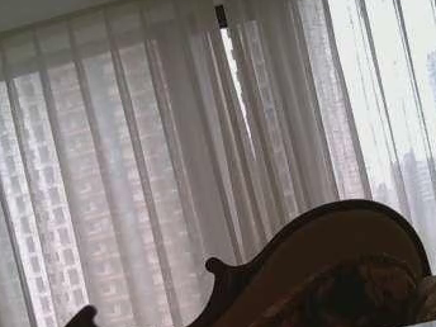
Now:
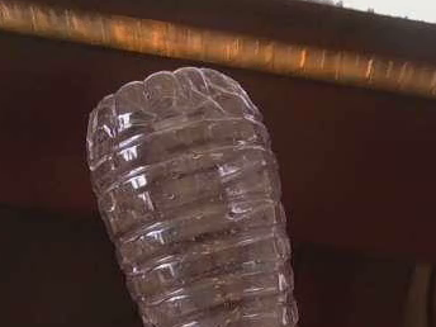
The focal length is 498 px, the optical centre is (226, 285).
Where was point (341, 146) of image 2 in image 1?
out of view
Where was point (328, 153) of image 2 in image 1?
out of view
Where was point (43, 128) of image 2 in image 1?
out of view
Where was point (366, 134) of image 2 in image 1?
out of view
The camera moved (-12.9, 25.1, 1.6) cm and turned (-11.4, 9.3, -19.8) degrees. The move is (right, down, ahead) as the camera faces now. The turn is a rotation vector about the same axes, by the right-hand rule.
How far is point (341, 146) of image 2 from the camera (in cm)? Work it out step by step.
In image 1: out of view, so can't triangulate
Depth by eye ≈ 32.6 cm
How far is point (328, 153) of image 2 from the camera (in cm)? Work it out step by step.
In image 1: out of view, so can't triangulate
Depth by eye ≈ 32.8 cm
